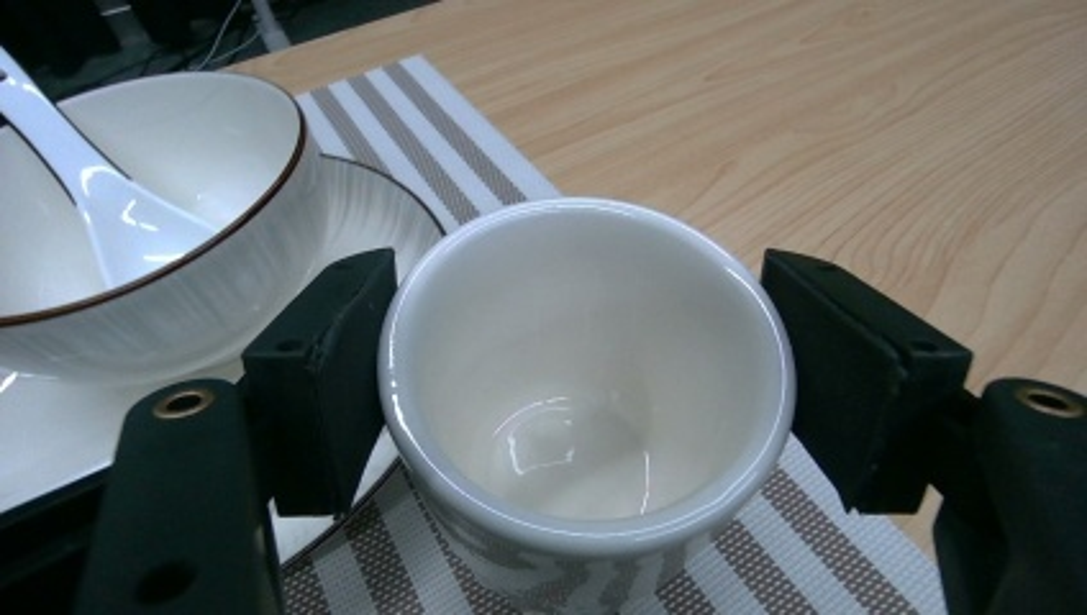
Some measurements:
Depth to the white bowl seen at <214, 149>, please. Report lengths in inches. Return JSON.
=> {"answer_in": 8.0}
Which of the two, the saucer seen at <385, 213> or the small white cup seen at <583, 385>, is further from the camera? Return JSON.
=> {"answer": "saucer"}
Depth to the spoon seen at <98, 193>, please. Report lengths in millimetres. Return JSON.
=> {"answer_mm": 185}
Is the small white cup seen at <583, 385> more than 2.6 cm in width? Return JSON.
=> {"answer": true}
